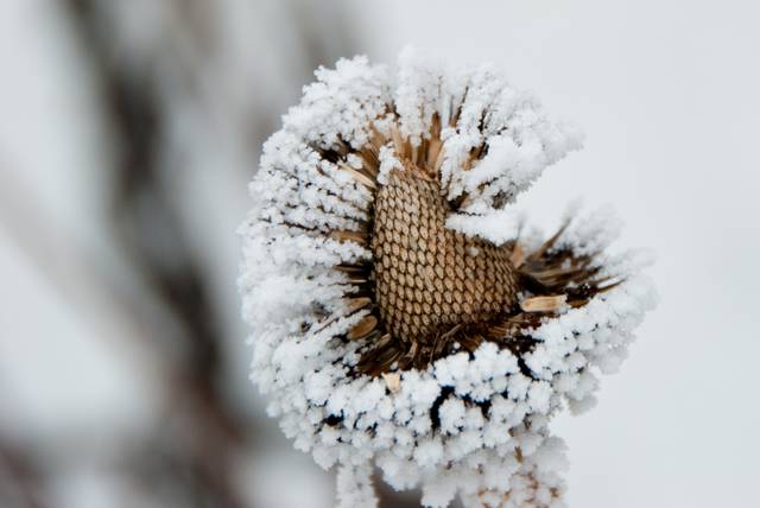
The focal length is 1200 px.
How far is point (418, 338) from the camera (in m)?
0.127
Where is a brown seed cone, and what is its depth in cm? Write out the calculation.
Location: (431, 265)
Edges: (386, 184), (467, 322)
Apparent span = √((467 − 386)² + (322 − 184)²) = 160 px
True span ≈ 1.7 cm
Distance from the camera = focal length × true span / apparent span = 1200 × 1.7 / 160 = 12.8 cm
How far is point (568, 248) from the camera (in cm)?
14.5
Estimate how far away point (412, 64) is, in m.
0.131
